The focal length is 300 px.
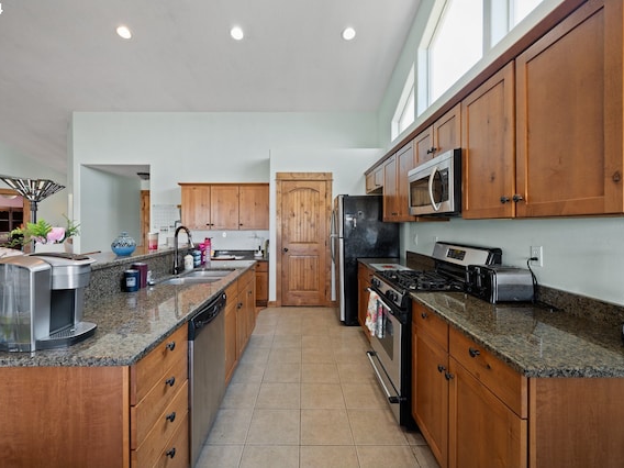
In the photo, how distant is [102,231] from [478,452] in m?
7.17

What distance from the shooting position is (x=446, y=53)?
3094mm

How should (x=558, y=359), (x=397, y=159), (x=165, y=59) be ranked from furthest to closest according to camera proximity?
(x=165, y=59) → (x=397, y=159) → (x=558, y=359)

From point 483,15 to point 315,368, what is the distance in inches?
125

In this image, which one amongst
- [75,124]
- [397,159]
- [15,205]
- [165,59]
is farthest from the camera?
[15,205]

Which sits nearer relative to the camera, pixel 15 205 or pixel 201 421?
pixel 201 421

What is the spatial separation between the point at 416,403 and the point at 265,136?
4754mm

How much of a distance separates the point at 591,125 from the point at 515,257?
999mm

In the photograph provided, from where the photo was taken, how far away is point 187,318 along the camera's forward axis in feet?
4.78

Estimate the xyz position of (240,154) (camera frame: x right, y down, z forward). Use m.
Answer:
(-1.32, -1.45, 5.37)

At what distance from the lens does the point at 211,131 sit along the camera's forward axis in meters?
5.38

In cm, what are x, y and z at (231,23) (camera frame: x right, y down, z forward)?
(-99, -258, 361)

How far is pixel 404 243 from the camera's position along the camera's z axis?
153 inches

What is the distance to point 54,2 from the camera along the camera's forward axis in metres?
3.40

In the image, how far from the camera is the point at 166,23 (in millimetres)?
3613

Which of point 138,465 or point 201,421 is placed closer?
point 138,465

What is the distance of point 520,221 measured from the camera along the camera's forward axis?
6.02 feet

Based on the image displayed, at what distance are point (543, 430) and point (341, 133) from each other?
5078 millimetres

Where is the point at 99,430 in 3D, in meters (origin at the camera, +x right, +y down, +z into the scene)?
(-0.73, 0.67, 1.00)

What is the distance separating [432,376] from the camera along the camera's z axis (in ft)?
5.38

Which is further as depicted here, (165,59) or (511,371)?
(165,59)

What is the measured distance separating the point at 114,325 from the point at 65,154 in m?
7.75

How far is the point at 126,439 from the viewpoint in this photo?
100 cm
